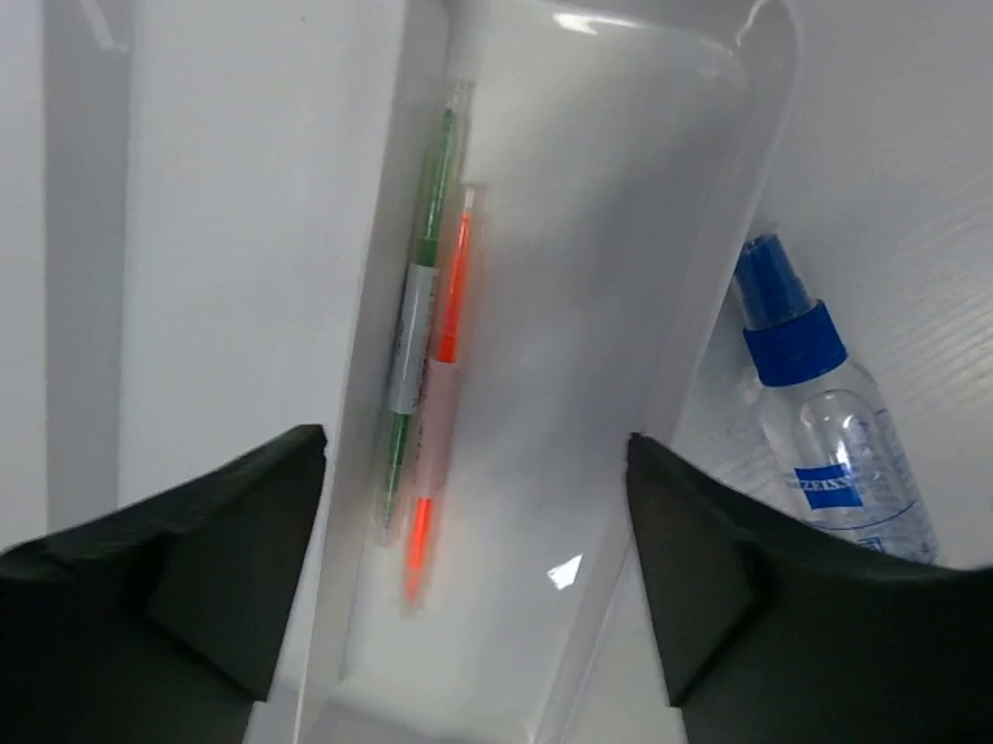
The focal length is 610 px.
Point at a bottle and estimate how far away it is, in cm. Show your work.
Location: (826, 422)
Opposite edges: (764, 431), (877, 387)
Size in pixels = √((877 − 764)² + (431 − 387)²) = 121 px
Actual size ≈ 3.2 cm
Depth = focal length × actual size / size in pixels = 610 × 3.2 / 121 = 16.1 cm
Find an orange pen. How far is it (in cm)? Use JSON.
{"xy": [439, 402], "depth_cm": 20.1}
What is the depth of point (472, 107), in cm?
17.7
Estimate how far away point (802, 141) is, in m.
0.167
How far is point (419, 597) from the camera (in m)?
0.224
